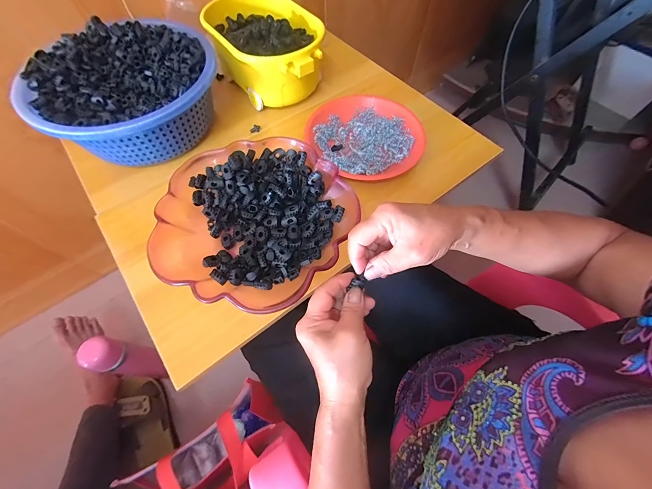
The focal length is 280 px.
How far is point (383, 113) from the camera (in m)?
0.469
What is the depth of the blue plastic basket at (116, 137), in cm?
45.6
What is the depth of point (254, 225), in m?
0.351
